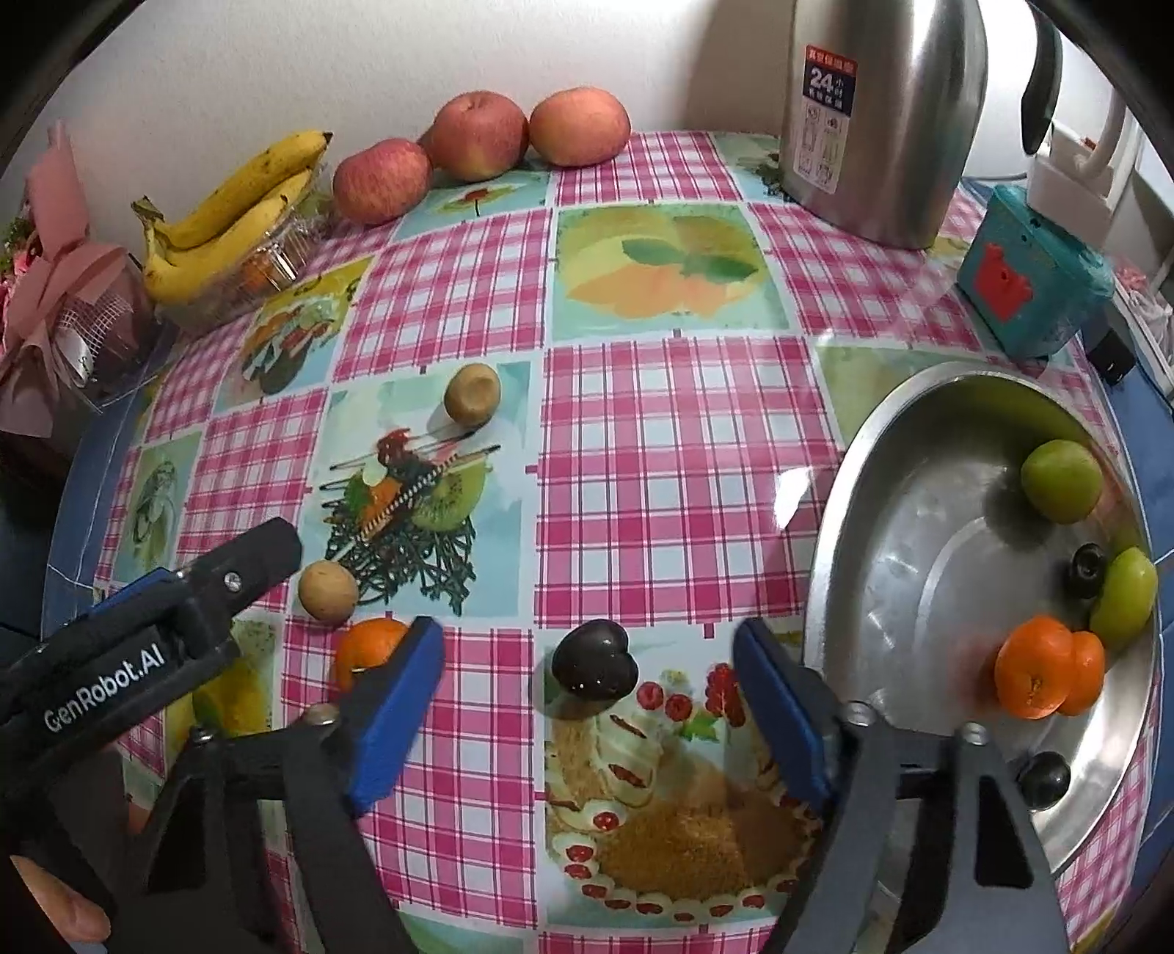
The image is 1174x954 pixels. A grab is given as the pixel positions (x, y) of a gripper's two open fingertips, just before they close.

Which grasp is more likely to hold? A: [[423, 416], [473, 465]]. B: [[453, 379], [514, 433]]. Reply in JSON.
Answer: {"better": "B", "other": "slips"}

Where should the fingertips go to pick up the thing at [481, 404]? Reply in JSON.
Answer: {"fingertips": [[442, 444], [515, 367]]}

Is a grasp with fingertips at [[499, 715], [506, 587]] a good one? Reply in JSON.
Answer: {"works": false, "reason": "misses"}

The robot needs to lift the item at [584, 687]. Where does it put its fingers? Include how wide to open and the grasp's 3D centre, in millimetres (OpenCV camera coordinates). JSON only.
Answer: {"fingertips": [[592, 727], [602, 592]], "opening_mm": 48, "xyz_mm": [4, 54, 150]}

